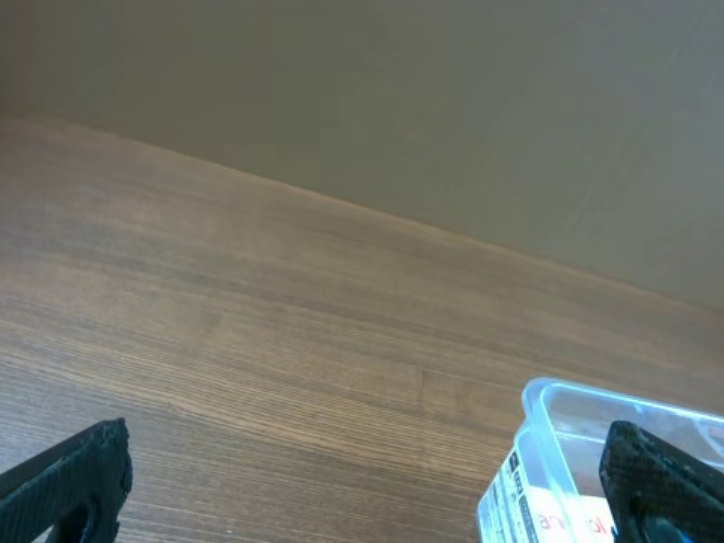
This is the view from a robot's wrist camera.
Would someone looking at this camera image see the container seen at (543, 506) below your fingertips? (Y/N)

Y

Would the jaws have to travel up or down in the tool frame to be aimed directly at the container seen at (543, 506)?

down

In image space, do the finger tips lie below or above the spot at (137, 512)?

above

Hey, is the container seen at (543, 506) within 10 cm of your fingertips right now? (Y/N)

N

